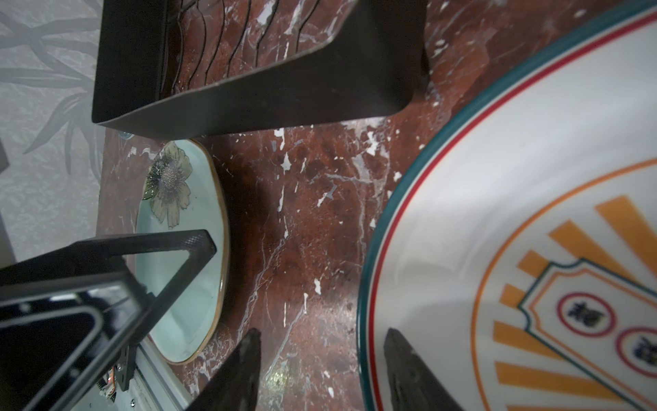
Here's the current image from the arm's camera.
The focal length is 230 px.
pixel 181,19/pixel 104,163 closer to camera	pixel 181,19
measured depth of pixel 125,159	41 centimetres
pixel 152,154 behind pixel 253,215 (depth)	15 centimetres
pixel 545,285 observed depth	8 centimetres
